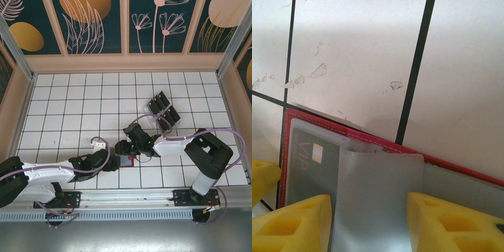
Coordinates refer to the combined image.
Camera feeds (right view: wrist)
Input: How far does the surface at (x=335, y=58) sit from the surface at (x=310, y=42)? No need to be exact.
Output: 3cm
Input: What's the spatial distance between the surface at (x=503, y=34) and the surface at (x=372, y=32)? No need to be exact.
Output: 6cm
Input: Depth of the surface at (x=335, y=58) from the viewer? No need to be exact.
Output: 12cm
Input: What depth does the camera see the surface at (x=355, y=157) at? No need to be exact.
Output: 9cm
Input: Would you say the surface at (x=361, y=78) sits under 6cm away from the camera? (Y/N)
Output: N
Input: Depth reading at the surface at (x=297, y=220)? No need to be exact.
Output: 7cm
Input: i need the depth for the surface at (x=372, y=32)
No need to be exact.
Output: 11cm
